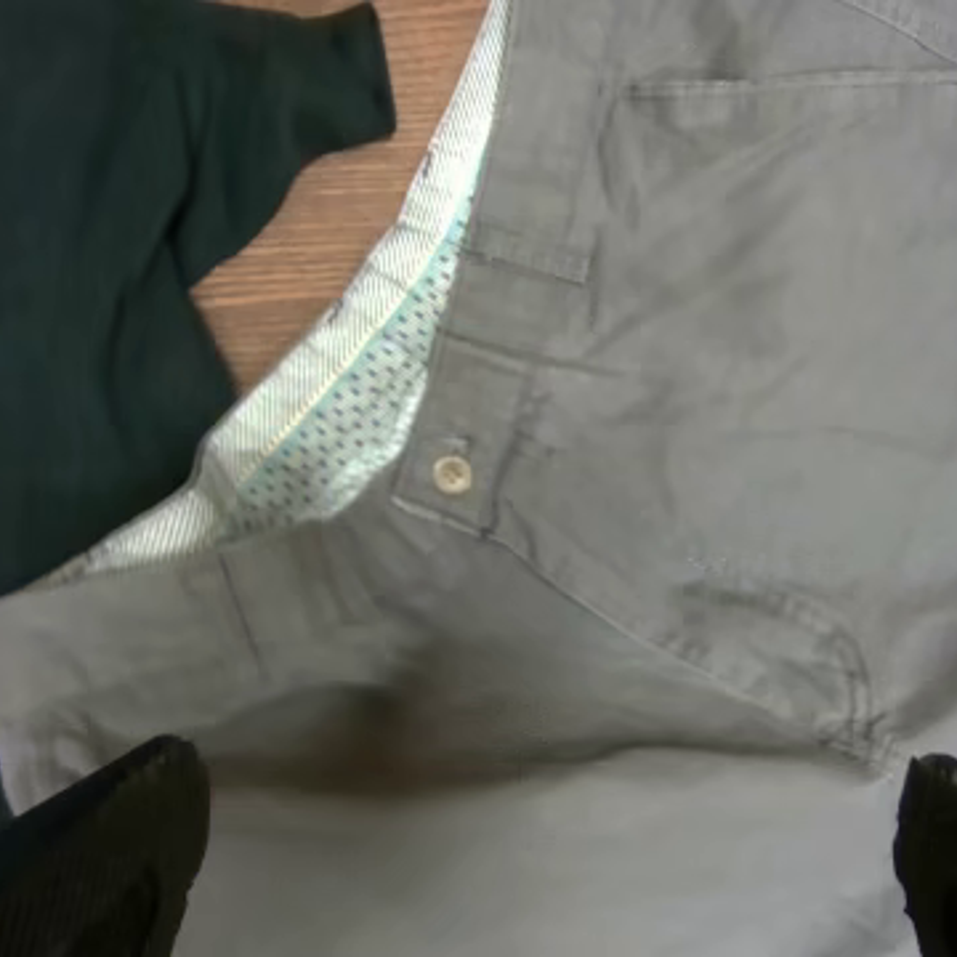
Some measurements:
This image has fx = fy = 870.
(1) Suppose someone nudged the button near 453,474 closer to the gripper. In the camera's view, would it shift left or right?
A. right B. left
Solution: A.
(2) If the gripper visits the button near 453,474 and then comes home, is the homeward part of the trip rightward as seen from the wrist camera?
A. yes B. no
Solution: A.
